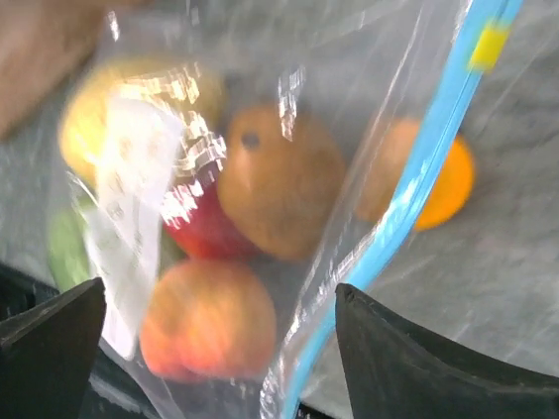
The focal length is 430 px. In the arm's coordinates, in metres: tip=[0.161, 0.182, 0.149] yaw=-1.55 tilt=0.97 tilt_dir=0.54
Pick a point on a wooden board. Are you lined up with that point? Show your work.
Wooden board: at (32, 37)
Spot straight below the gripper: (358, 253)
Gap right in the picture: about -0.319 m
Gap up in the picture: about 0.194 m
Picture right, in the arm's axes = (cos(yaw), sin(yaw)) = (cos(-1.55), sin(-1.55)) = (0.021, -1.000)
Picture up, in the arm's axes = (-sin(yaw), cos(yaw)) = (1.000, 0.021)
Move = gap right * picture right + gap up * picture up = -0.319 * (0.021, -1.000) + 0.194 * (1.000, 0.021) = (0.187, 0.323) m
Target = tip + move = (0.161, 0.182) + (0.187, 0.323) = (0.348, 0.505) m
Length of the move = sqrt(0.187^2 + 0.323^2) = 0.373 m
Lined up (within 0.02 m)? 0.373 >= 0.02, so no
